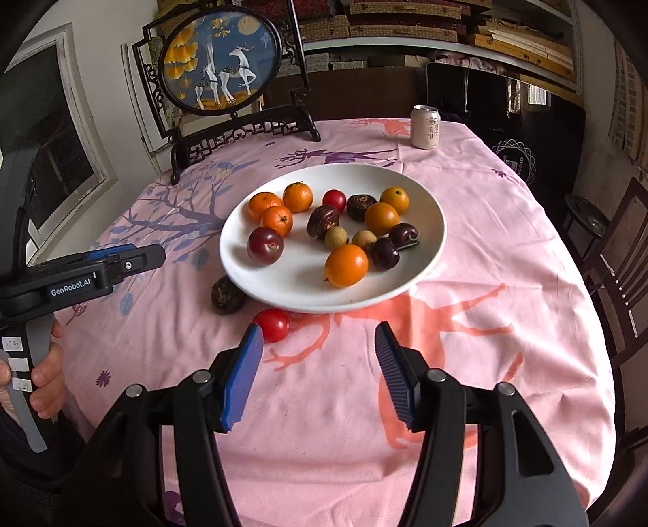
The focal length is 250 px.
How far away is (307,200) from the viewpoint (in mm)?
314

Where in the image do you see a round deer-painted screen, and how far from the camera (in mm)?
[220, 67], 422 mm

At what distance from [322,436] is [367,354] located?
7.6cm

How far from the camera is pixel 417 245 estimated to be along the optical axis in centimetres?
25.0

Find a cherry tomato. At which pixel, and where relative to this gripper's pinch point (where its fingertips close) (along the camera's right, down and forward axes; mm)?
(272, 325), offset (-41, 14, 72)

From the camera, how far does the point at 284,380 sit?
18.7 cm

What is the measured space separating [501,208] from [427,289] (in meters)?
0.20

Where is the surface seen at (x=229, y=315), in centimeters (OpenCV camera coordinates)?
(-9.2, 5.1, 23.6)

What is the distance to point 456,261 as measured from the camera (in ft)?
0.79

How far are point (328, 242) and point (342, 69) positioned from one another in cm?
115.0

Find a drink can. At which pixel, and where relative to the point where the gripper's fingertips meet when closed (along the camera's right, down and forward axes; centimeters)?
(425, 126), offset (21.4, -31.8, 29.1)

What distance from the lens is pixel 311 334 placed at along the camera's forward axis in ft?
0.70

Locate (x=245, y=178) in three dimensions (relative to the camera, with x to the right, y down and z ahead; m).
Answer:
(-0.143, -0.163, 0.438)

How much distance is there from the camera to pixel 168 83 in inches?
15.73

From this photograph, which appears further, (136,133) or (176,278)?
(136,133)

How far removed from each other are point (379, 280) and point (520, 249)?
187 millimetres

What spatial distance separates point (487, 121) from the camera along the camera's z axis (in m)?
1.87

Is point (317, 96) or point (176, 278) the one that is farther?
point (317, 96)

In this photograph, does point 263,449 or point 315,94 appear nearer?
point 263,449

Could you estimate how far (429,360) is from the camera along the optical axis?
0.583ft
